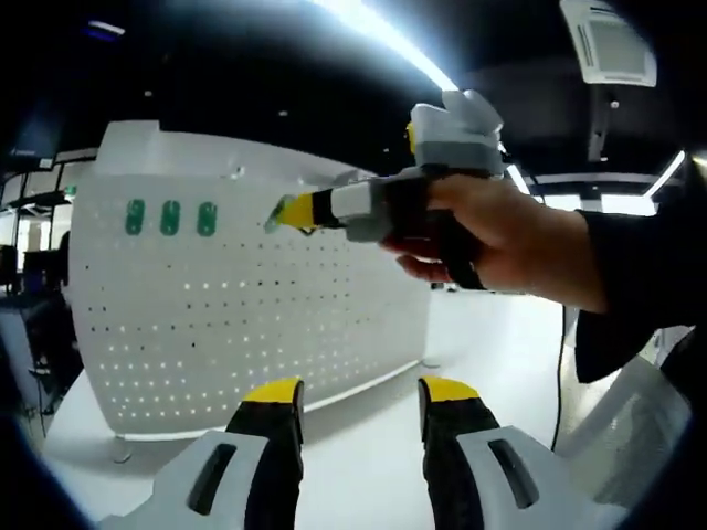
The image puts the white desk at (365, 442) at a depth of 11 inches.
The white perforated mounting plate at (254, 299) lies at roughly 12 inches from the camera.
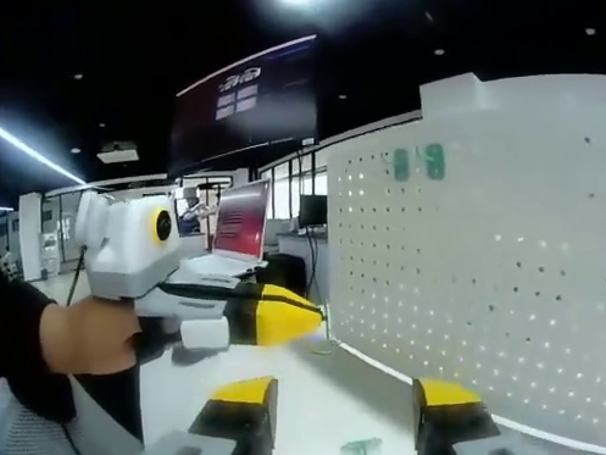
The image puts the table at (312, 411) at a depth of 11 inches.
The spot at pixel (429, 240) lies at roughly 11 inches from the camera.
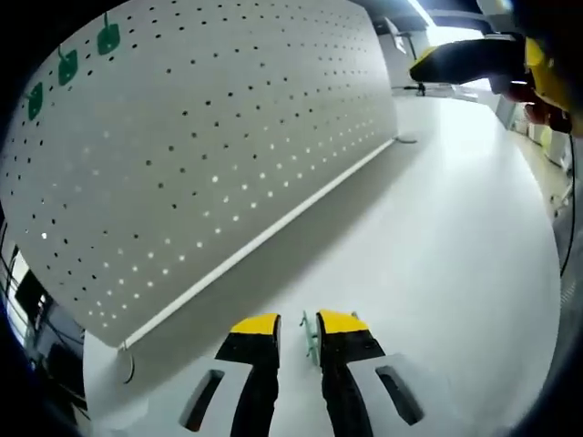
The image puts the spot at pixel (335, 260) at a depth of 7 inches.
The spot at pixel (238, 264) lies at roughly 9 inches from the camera.
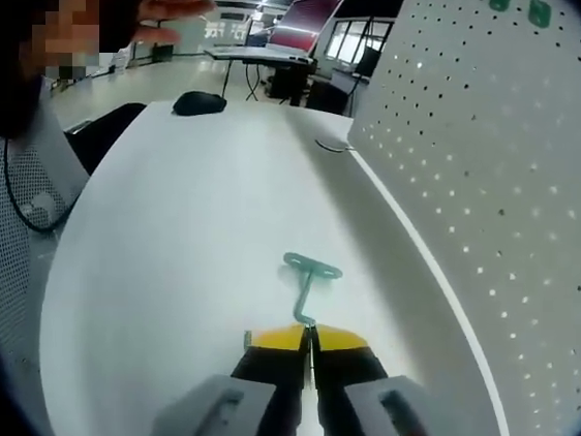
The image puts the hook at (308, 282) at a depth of 6 inches.
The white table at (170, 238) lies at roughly 6 inches from the camera.
